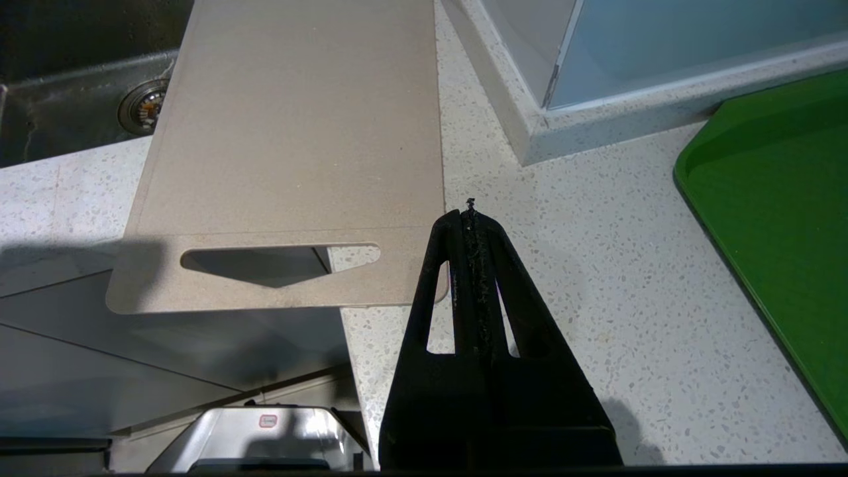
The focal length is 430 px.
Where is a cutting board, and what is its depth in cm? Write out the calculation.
Pixel: (295, 154)
Endpoints: (148, 156), (440, 156)
Size in pixels = 440 − 148 = 292 px
True size ≈ 26.2 cm
Depth = focal length × true size / size in pixels = 430 × 26.2 / 292 = 38.6 cm
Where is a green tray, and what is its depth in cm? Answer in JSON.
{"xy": [760, 167], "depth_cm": 37.1}
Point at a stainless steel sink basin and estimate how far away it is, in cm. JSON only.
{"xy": [87, 48], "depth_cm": 66.1}
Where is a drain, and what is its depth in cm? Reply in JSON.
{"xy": [140, 108], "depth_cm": 66.7}
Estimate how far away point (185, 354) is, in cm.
68.4
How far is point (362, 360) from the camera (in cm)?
28.7
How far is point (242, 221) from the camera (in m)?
0.350
